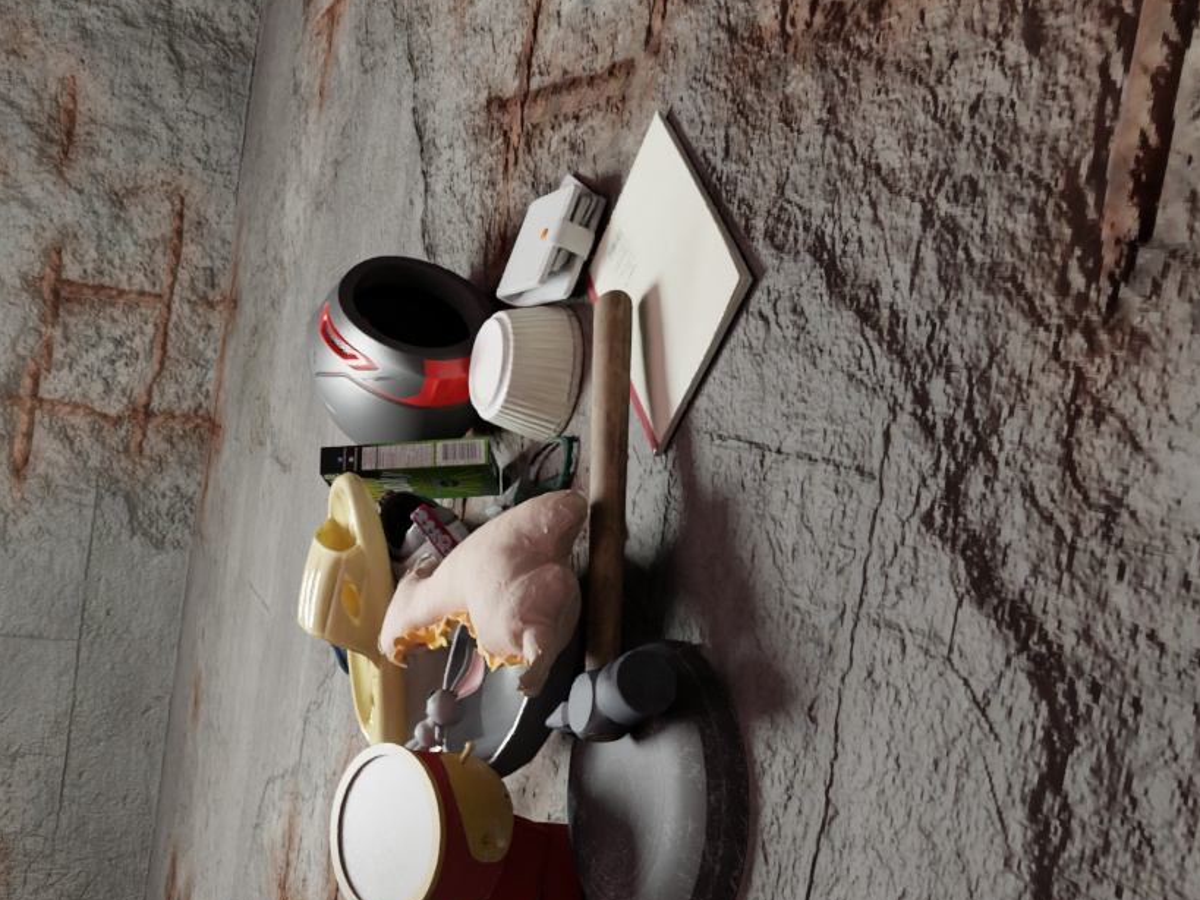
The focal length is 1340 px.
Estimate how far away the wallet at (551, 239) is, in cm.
109.7
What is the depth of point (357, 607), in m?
1.128
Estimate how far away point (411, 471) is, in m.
1.179
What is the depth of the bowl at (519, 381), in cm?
111.1
